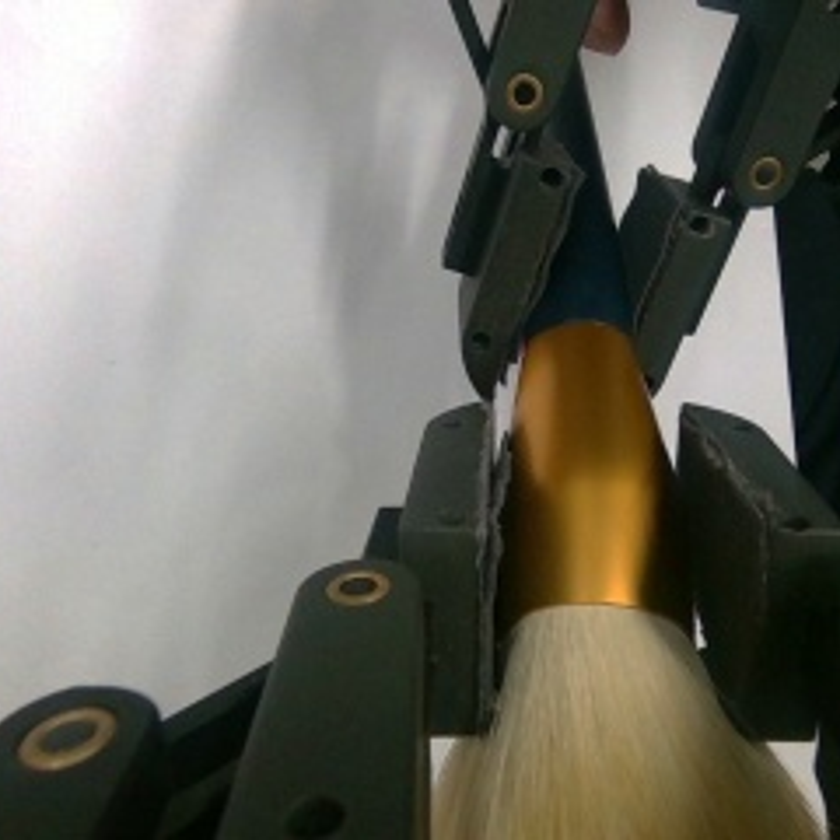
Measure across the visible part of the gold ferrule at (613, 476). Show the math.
Real size: about 1.7 cm
Edges: (512, 476), (670, 476)
Size in pixels = 670 - 512 = 158 px
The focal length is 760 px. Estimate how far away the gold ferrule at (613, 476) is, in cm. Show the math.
Distance = focal length * real size / size in pixels = 760 * 1.7 / 158 = 8.2 cm
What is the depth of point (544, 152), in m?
0.11
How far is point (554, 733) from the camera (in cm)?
6.2
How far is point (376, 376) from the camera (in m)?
0.17
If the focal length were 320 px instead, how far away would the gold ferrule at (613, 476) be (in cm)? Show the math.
Distance = focal length * real size / size in pixels = 320 * 1.7 / 158 = 3.4 cm
